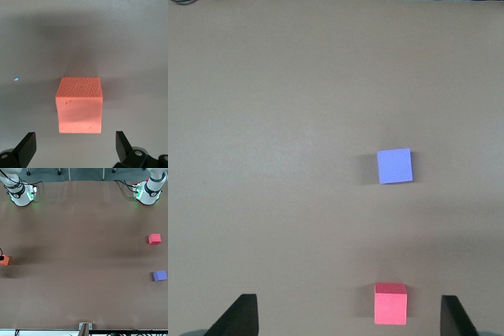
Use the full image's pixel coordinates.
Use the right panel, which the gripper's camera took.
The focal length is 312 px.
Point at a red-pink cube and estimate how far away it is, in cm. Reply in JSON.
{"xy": [390, 303], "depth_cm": 59.9}
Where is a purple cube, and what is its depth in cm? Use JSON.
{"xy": [396, 166], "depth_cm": 57.9}
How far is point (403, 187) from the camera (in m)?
0.640
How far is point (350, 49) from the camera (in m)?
0.619
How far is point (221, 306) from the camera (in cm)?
65.6
